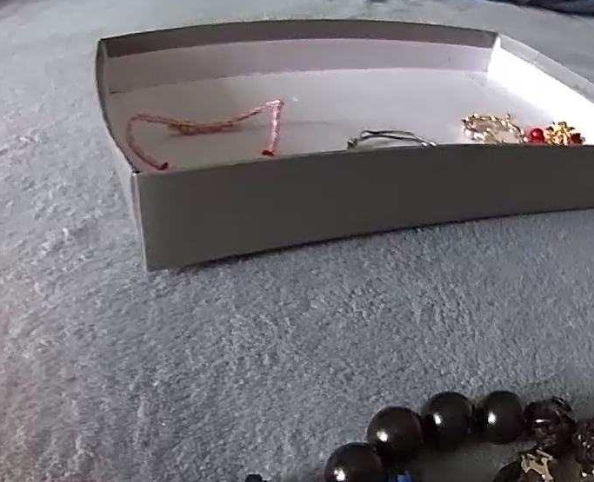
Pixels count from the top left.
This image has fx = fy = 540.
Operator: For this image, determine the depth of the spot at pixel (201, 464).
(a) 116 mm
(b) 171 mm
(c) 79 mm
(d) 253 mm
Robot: a
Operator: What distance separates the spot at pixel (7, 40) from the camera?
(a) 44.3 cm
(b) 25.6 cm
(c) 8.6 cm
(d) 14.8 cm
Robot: a
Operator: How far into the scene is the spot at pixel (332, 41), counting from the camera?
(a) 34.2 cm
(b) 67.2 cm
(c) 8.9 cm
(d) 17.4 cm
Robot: a
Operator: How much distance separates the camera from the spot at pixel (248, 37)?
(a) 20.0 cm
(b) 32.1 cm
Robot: b
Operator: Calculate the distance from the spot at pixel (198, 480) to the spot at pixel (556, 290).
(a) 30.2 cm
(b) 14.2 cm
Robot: b
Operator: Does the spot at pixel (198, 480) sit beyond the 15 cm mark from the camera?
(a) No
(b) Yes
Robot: a
